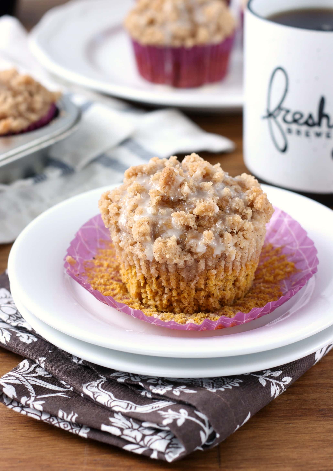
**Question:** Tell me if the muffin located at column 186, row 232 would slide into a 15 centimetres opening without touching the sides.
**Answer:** Yes

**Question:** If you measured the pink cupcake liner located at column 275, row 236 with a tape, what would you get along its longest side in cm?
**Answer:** 11.0 centimetres

